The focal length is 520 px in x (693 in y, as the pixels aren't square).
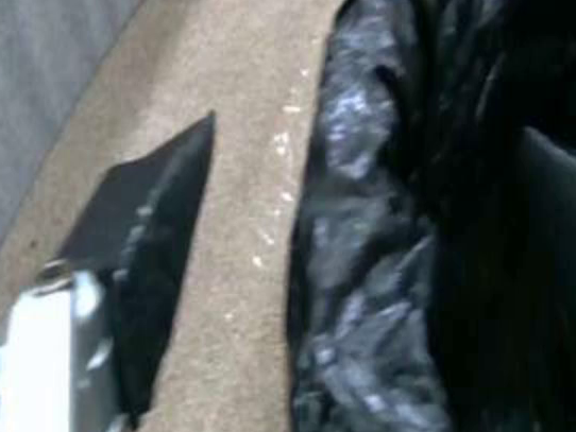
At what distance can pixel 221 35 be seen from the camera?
1.647ft

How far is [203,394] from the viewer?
1.234ft

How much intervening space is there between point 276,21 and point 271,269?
200mm

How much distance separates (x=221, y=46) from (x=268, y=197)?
0.14 metres

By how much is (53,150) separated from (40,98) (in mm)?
57

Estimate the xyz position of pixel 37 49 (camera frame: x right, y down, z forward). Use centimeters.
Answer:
(-18.1, -9.1, 38.1)

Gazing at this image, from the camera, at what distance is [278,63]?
48.5cm

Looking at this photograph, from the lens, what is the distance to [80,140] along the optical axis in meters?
0.46

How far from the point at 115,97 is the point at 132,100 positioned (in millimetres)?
15

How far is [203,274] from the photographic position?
410mm

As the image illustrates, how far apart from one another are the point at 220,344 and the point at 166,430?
0.06m

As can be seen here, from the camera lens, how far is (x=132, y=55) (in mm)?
489

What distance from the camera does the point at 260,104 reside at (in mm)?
469

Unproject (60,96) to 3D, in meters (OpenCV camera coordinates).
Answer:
(-0.182, -0.073, 0.422)

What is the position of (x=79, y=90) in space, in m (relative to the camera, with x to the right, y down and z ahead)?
(-0.176, -0.081, 0.446)

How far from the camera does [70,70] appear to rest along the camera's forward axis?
42.8 cm

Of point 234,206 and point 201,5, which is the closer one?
point 234,206

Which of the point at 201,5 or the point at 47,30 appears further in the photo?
the point at 201,5

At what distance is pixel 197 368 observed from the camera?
0.38 metres

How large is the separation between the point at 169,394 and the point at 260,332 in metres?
0.07
